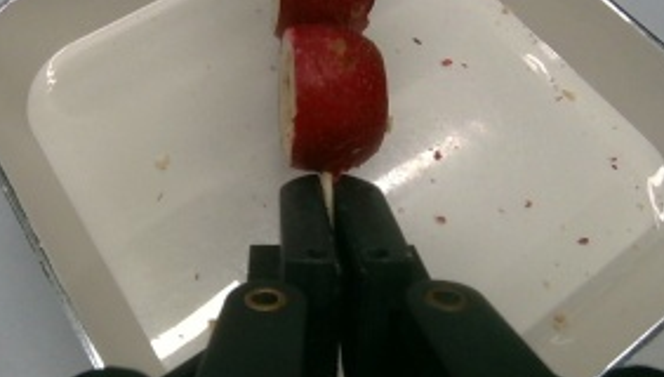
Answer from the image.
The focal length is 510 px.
less depth (the surface at (370, 149) vs the surface at (363, 166)): the surface at (370, 149)
distant one of the surface at (366, 288), the surface at (455, 227): the surface at (455, 227)
depth of the surface at (462, 234): 12.8 cm
depth reading for the surface at (556, 196): 13.5 cm
sensor-to-surface at (403, 241) distance: 8.1 cm
direct distance the surface at (363, 166)–the surface at (455, 227): 2.7 cm
